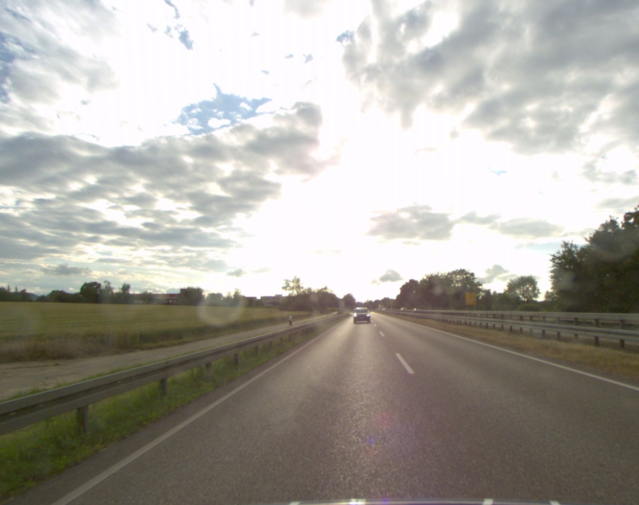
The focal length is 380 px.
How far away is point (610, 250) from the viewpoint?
2917 cm

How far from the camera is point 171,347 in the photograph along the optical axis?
23.2 meters

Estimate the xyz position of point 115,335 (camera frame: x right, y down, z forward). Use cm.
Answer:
(-1109, 472, 2159)

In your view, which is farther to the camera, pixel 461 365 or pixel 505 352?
pixel 505 352

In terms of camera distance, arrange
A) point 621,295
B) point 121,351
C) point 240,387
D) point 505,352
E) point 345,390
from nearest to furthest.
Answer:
point 345,390, point 240,387, point 505,352, point 121,351, point 621,295

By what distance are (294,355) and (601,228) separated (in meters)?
32.6

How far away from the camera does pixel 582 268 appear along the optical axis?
33070 millimetres

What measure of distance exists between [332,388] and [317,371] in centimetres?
229

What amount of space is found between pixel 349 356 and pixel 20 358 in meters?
14.9

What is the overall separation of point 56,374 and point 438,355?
1424 cm

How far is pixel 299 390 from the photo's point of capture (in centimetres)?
756

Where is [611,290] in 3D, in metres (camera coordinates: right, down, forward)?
(24.44, 3.10, 28.64)

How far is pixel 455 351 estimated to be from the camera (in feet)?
40.9

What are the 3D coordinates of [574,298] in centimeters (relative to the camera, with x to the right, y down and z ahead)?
(2481, 438, 3359)

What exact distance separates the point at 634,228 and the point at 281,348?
26.2 metres

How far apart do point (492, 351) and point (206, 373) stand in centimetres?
926

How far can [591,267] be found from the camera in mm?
29374

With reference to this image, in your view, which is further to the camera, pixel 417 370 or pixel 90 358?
pixel 90 358

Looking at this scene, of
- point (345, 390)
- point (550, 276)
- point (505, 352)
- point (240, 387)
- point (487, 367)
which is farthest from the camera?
point (550, 276)

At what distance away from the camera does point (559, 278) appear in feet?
114

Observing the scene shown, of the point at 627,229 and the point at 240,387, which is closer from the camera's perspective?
the point at 240,387

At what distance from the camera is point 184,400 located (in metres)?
7.23

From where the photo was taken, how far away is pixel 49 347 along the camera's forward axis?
18591mm
